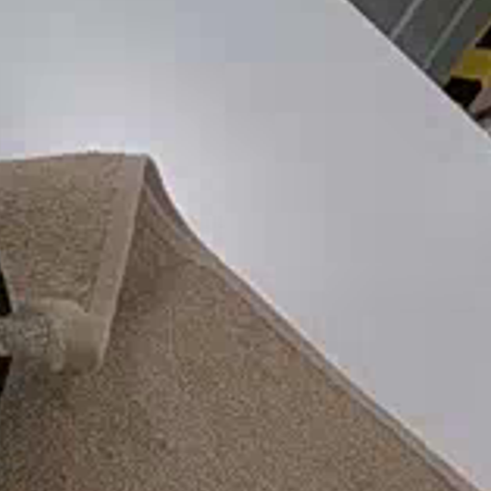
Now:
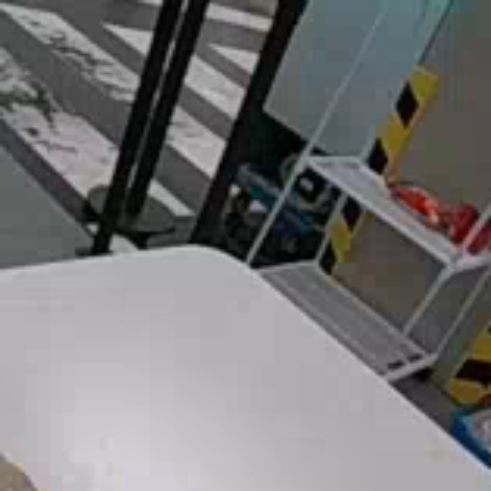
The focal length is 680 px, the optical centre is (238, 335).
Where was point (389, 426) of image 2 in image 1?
[333, 21]
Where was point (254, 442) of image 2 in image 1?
[214, 10]
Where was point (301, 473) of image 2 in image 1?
[252, 37]
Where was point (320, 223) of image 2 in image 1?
out of view
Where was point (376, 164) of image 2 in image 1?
out of view
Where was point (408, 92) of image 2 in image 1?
out of view
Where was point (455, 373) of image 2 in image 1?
hidden
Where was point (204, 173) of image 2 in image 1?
out of view
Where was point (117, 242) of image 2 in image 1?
out of view
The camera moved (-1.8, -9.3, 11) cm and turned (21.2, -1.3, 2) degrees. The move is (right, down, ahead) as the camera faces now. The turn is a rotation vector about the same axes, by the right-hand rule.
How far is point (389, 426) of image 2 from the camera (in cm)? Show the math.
In image 1: (333, 21)
Lens distortion: small
With the camera's turn undone = (333, 21) rotated by (-21.2, 1.3, -2) degrees = (334, 289)
Shift in y = 289 - 426 = -137 px
Pixels from centre = 289 - 335 = -46 px
Depth = (focal length * move down - pixels from centre * move ahead) / shift = (680 * (-9.3) - (-46) * 11) / (-137) = (-6324 - (-506)) / (-137) = -5818 / (-137) = 42.5 cm
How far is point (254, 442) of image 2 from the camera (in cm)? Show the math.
In image 1: (214, 10)
Lens distortion: small
With the camera's turn undone = (214, 10) rotated by (-21.2, 1.3, -2) degrees = (225, 284)
Shift in y = 284 - 442 = -158 px
Pixels from centre = 284 - 335 = -51 px
Depth = (focal length * move down - pixels from centre * move ahead) / shift = (680 * (-9.3) - (-51) * 11) / (-158) = (-6324 - (-561)) / (-158) = -5763 / (-158) = 36.5 cm
